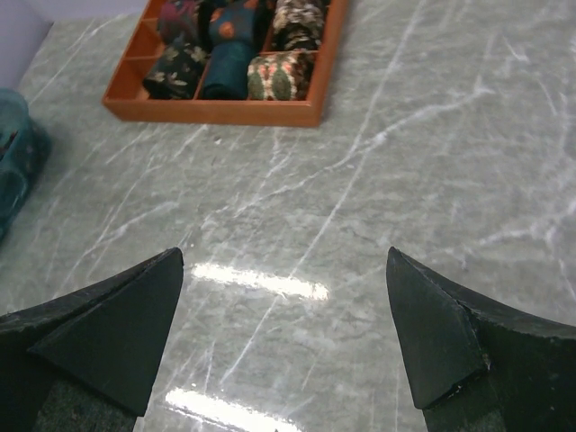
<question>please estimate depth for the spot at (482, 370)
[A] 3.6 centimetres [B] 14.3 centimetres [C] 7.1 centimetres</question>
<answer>C</answer>
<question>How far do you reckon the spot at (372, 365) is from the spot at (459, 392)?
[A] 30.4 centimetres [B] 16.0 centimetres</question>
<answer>A</answer>
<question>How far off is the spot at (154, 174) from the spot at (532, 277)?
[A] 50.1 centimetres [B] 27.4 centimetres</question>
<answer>A</answer>
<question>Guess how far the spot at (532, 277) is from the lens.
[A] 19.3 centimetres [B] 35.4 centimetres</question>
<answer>B</answer>
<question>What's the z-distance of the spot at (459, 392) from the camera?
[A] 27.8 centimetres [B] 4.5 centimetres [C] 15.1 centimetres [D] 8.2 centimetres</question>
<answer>D</answer>
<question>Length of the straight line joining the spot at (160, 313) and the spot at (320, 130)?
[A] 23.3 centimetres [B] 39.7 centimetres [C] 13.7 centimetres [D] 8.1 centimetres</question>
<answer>B</answer>
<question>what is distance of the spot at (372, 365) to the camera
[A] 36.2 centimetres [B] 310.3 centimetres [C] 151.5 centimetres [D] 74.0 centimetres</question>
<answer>A</answer>
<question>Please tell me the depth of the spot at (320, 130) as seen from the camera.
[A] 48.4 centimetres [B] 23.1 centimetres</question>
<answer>A</answer>
